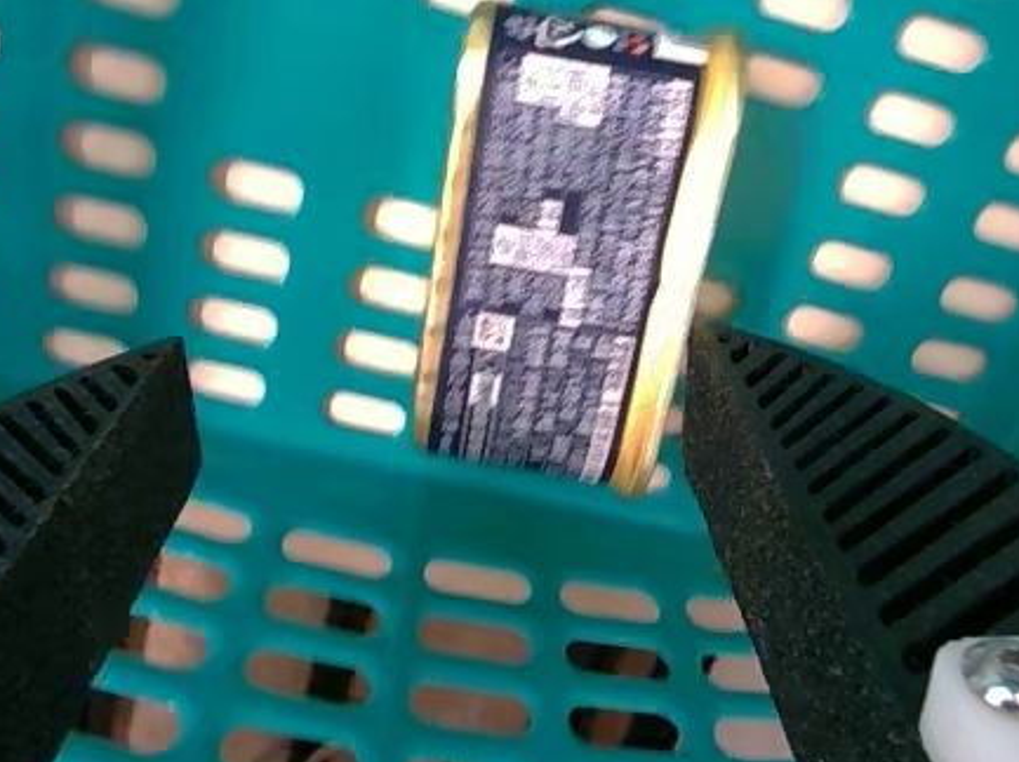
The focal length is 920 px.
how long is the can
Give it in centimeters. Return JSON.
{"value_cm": 8.8}
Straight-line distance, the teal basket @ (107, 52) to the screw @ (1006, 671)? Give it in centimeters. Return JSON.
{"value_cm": 21.0}
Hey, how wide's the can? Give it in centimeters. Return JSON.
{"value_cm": 5.0}
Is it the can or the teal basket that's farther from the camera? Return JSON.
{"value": "teal basket"}
